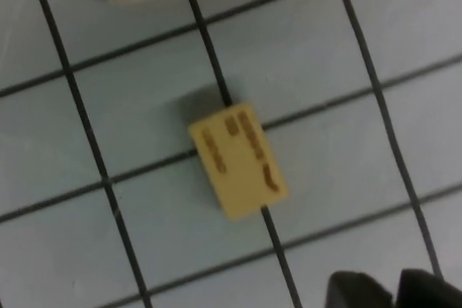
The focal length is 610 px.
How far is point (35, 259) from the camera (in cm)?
21.3
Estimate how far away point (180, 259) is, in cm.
21.3
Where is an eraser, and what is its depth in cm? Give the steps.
Position in the image: (239, 164)
Endpoints: (216, 112), (260, 209)
Size in the image = sqrt((260 - 216)^2 + (209 - 112)^2) = 107 px
Real size ≈ 3.6 cm
Distance = focal length * real size / size in the image = 610 * 3.6 / 107 = 20.5 cm
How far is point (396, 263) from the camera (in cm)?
21.2
